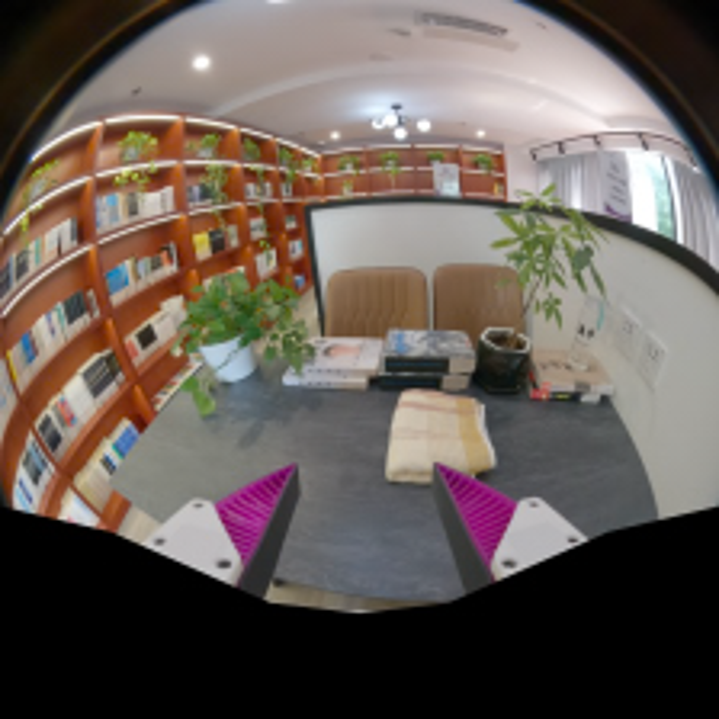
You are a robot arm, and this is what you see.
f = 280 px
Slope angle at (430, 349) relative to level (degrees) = 3°
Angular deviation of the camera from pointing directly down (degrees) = 59°
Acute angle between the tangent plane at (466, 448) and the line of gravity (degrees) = 83°
